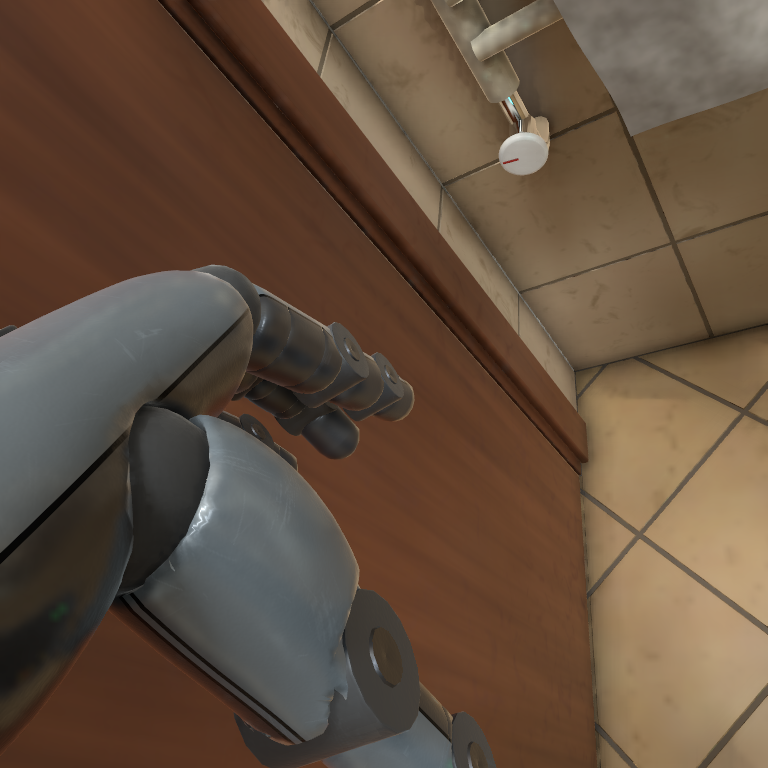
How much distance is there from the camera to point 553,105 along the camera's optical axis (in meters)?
0.632

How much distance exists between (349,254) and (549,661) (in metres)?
0.451

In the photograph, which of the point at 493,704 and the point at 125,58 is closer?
the point at 125,58

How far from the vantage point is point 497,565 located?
2.032ft

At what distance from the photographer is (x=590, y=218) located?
74.3cm

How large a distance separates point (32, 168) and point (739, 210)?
0.684 meters

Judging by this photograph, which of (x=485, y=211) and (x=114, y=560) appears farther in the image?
(x=485, y=211)

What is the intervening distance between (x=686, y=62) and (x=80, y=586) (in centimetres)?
50.6

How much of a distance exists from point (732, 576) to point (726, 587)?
0.014 meters

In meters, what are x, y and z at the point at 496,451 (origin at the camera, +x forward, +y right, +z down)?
(0.679, 0.115, 0.069)

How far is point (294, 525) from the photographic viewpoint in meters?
0.091

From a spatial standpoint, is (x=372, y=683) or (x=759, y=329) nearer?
(x=372, y=683)

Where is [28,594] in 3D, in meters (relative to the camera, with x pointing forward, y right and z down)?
(0.061, -0.033, 0.019)

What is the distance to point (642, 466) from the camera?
33.82 inches

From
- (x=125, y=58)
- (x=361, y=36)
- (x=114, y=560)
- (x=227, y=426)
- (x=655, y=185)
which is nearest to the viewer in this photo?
(x=114, y=560)

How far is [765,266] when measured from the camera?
77.7 centimetres

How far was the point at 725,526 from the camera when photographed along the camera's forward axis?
30.17 inches

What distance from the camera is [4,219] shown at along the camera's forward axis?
29.1 cm

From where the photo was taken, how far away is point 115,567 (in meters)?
0.073

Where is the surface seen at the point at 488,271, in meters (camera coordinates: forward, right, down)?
(0.783, 0.123, -0.133)

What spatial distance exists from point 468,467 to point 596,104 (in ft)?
1.190

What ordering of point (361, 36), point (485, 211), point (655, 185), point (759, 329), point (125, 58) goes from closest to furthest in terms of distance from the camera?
1. point (125, 58)
2. point (361, 36)
3. point (655, 185)
4. point (485, 211)
5. point (759, 329)

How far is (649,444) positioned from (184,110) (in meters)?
0.704
